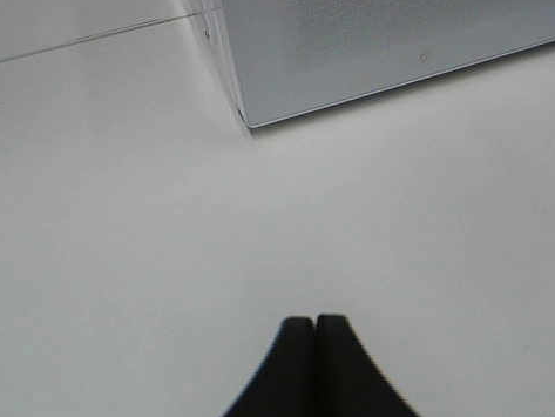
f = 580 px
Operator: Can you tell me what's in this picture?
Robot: A black gripper points over a mostly bare, pale surface towards a grey, box-like object with a flat side, which is partly cut off at the top of the frame.
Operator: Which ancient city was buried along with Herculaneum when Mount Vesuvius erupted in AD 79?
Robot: Pompeii was buried along with Herculaneum in that eruption.
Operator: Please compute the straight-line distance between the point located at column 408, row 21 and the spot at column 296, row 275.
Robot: Approximately 24.4 centimetres.
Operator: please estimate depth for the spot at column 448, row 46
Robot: Approximately 53.3 centimetres.
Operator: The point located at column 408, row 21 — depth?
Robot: Approximately 50.1 centimetres.
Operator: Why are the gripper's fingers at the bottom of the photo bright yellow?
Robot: They aren't yellow; the gripper's fingers are black.
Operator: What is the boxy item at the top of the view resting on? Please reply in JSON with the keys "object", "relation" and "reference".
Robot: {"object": "grey box-like object", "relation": "on", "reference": "pale flat surface"}
